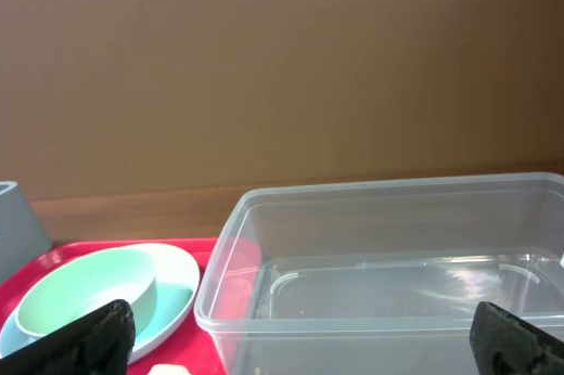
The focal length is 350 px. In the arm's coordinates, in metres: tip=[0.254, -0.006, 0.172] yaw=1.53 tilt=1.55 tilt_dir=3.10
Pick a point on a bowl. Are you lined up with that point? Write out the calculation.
Bowl: at (112, 274)
Spot straight below the gripper: below the picture
Error right in the picture ≈ -0.220 m
Error up in the picture ≈ 0.229 m
Picture right, in the arm's axes = (cos(yaw), sin(yaw)) = (cos(1.53), sin(1.53)) = (0.041, 0.999)
Picture up, in the arm's axes = (-sin(yaw), cos(yaw)) = (-0.999, 0.041)
Move = error right * picture right + error up * picture up = -0.220 * (0.041, 0.999) + 0.229 * (-0.999, 0.041) = (-0.238, -0.210) m
New position = tip + move = (0.254, -0.006) + (-0.238, -0.210) = (0.016, -0.216) m
Length of the move = sqrt((-0.238)^2 + (-0.210)^2) = 0.317 m
Lined up (within 0.02 m)? 0.317 >= 0.02, so no
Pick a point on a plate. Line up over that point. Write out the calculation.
Plate: at (174, 261)
Spot straight below the gripper: below the picture
Error right in the picture ≈ -0.162 m
Error up in the picture ≈ 0.255 m
Picture right, in the arm's axes = (cos(yaw), sin(yaw)) = (cos(1.53), sin(1.53)) = (0.041, 0.999)
Picture up, in the arm's axes = (-sin(yaw), cos(yaw)) = (-0.999, 0.041)
Move = error right * picture right + error up * picture up = -0.162 * (0.041, 0.999) + 0.255 * (-0.999, 0.041) = (-0.261, -0.151) m
New position = tip + move = (0.254, -0.006) + (-0.261, -0.151) = (-0.007, -0.157) m
Length of the move = sqrt((-0.261)^2 + (-0.151)^2) = 0.302 m
Lined up to begin with (within 0.02 m)? 0.302 >= 0.02, so no
